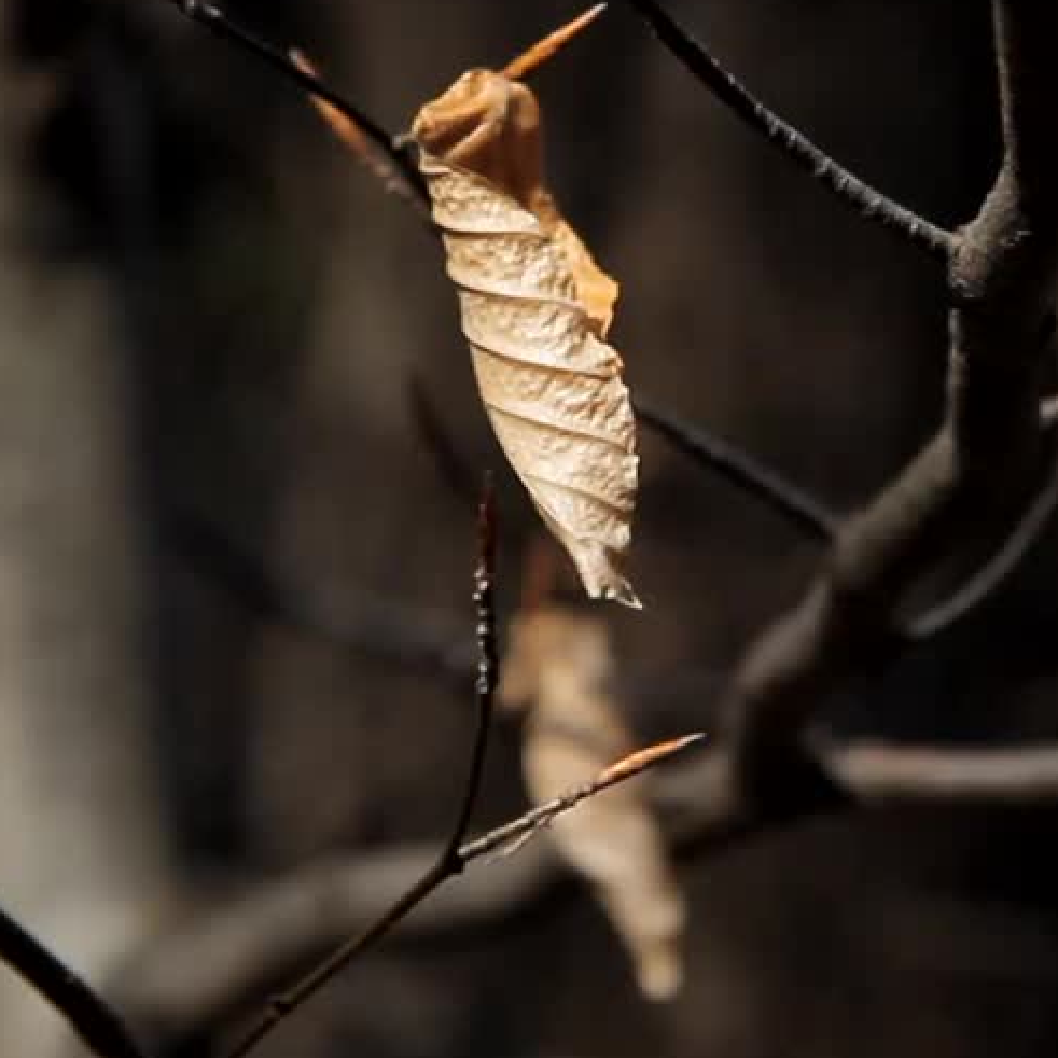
The width of the golden leaf fragment located at column 537, row 313 is 1.7 centimeters.
The length of the golden leaf fragment located at column 537, row 313 is about 6.2 centimeters.
The slender stem located at column 451, row 841 and the golden leaf fragment located at column 537, row 313 sit about 6.5 centimeters from each other.
